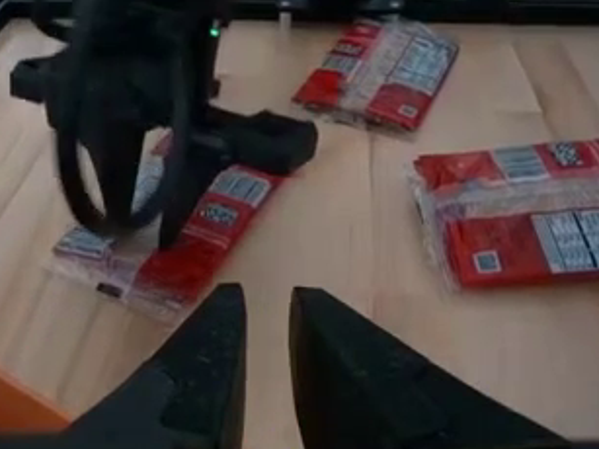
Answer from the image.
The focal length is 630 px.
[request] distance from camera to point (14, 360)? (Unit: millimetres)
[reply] 323 millimetres
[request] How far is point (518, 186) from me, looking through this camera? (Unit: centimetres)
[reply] 41.1 centimetres
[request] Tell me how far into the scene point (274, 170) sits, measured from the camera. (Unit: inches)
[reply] 12.7 inches
